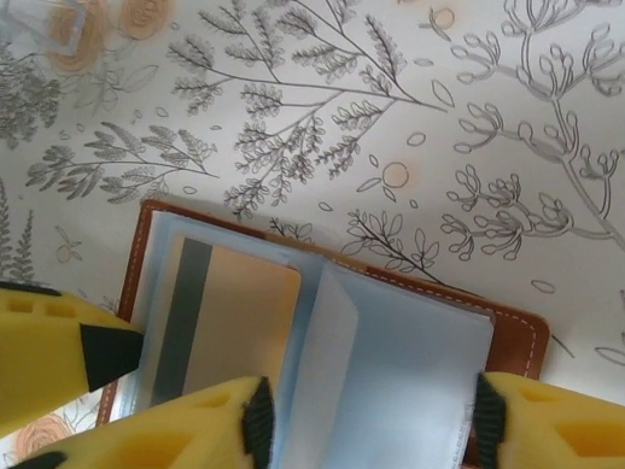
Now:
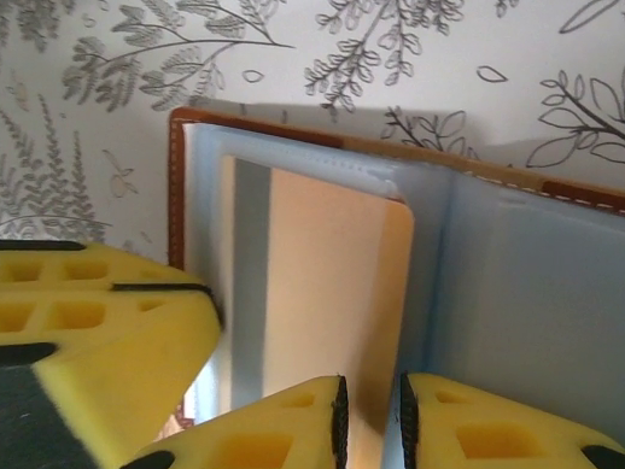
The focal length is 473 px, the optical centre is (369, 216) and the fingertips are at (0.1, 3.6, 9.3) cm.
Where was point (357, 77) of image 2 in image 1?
[255, 199]
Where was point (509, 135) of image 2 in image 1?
[332, 238]
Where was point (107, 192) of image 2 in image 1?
[52, 258]
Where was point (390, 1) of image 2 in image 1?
[277, 163]
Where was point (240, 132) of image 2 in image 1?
[193, 220]
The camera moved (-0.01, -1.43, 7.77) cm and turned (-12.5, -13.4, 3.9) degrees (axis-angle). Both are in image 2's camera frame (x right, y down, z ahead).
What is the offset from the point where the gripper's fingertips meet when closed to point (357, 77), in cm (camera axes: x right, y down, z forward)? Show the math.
Same point in image 1: (255, 199)
Lens distortion: small
Corrected for the turn = (255, 199) rotated by (12.5, 13.4, -3.9) degrees = (362, 99)
Shift in y = 99 - 77 = 22 px
Pixels from centre = 99 - 216 = -117 px
Depth = (focal length · move down - pixels from centre · move ahead) / shift = (473 · (-1.43) - (-117) · 7.77) / 22 = (-676.39 - (-909.09)) / 22 = 232.7 / 22 = 10.6 cm
Right of the camera = (x - centre x) · depth / focal length = (357 - 369) · 10.6 / 473 = -0.3 cm
Down from the camera = (y - centre y) · depth / focal length = (77 - 216) · 10.6 / 473 = -3.1 cm
From the fingertips = (right, down, depth) - fingertips = (-0.3, -3.1, 10.6) - (0.1, 3.6, 9.3) = (-0.4, -6.7, 1.3) cm
Would the fingertips close on that exact spot? no
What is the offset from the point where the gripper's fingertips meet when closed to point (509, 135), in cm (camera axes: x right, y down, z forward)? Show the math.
Same point in image 1: (332, 238)
Lens distortion: small
Corrected for the turn = (332, 238) rotated by (12.5, 13.4, -3.9) degrees = (442, 132)
Shift in x = 442 - 509 = -67 px
Pixels from centre = 442 - 369 = 73 px
Depth = (focal length · move right - pixels from centre · move ahead) / shift = (473 · (-0.01) - 73 · 7.77) / (-67) = (-4.73 - 567.21) / (-67) = -571.94 / (-67) = 8.5 cm
Right of the camera = (x - centre x) · depth / focal length = (509 - 369) · 8.5 / 473 = 2.5 cm
Down from the camera = (y - centre y) · depth / focal length = (135 - 216) · 8.5 / 473 = -1.5 cm
From the fingertips = (right, down, depth) - fingertips = (2.5, -1.5, 8.5) - (0.1, 3.6, 9.3) = (2.4, -5.1, -0.8) cm
Would the fingertips close on that exact spot? no
